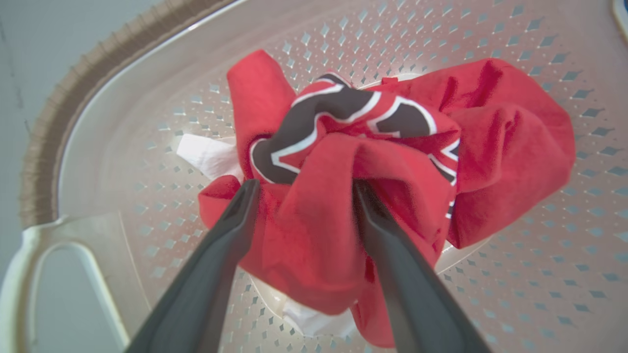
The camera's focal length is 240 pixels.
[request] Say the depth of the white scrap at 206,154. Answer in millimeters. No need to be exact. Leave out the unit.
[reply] 183
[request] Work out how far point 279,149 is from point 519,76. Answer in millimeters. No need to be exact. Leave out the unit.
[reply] 147
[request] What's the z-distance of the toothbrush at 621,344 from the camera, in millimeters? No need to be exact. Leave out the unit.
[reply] No toothbrush in view
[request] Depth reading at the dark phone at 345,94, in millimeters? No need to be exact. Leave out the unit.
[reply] Not found
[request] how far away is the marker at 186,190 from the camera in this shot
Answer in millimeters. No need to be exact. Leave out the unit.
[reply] No marker in this image
